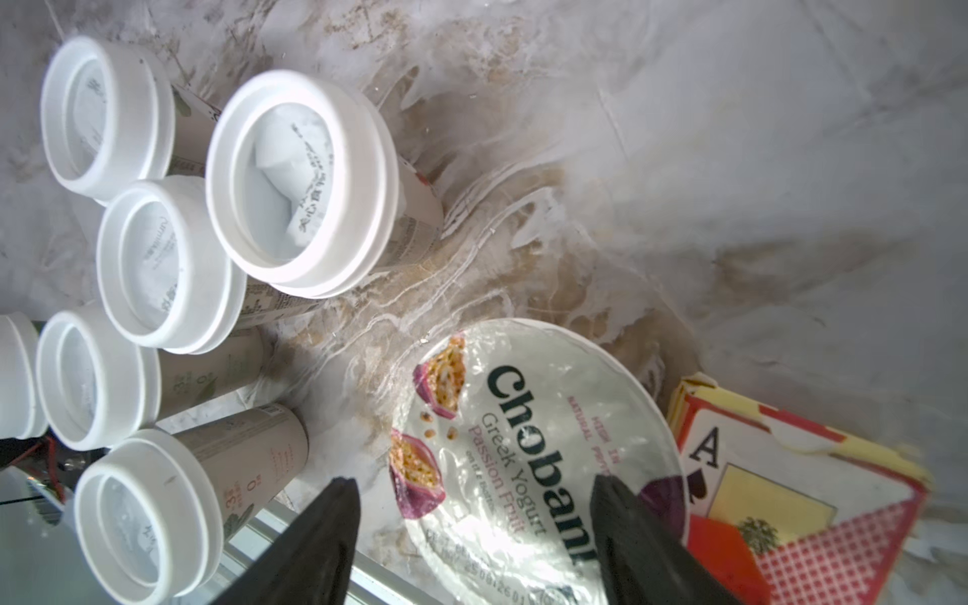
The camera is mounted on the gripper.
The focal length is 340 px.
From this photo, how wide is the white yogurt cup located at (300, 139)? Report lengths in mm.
67 millimeters

